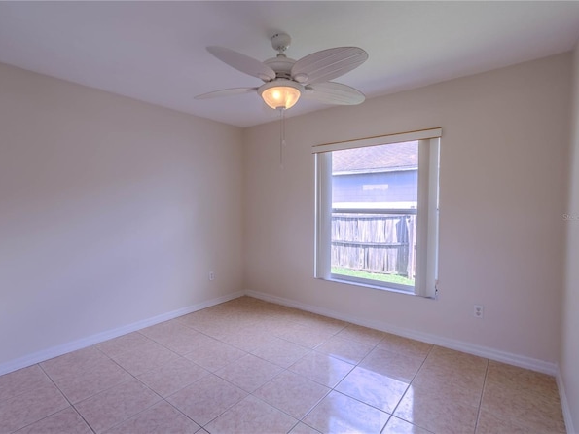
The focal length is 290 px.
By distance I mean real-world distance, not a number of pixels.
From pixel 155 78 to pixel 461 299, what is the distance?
11.0 feet

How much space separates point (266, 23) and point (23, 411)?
9.59 ft

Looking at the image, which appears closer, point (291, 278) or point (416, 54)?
point (416, 54)

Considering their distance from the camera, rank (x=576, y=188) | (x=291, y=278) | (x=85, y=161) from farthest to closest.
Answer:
(x=291, y=278), (x=85, y=161), (x=576, y=188)

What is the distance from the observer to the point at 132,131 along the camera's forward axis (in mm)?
3007

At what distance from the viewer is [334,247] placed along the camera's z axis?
348 cm

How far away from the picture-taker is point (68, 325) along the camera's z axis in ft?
8.52

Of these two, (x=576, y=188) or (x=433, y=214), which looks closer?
(x=576, y=188)

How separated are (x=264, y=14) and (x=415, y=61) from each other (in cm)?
128

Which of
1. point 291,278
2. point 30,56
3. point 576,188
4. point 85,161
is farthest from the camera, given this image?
point 291,278

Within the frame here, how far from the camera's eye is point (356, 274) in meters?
3.32

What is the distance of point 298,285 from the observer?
146 inches

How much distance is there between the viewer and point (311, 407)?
6.22ft

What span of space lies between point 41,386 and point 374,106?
3.74 m

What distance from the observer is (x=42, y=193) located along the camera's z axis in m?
2.44

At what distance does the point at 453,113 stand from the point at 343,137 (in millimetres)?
1082

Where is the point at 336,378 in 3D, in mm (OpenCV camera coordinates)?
(361, 1245, 2218)

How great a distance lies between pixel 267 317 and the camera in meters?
3.42

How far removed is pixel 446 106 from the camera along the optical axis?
261 centimetres

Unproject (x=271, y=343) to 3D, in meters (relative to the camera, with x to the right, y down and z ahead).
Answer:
(-0.17, 1.23, 2.79)

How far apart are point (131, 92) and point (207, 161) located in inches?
45.1

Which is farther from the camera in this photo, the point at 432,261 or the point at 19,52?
the point at 432,261

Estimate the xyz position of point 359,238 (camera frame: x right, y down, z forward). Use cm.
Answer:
(80, 25, 326)
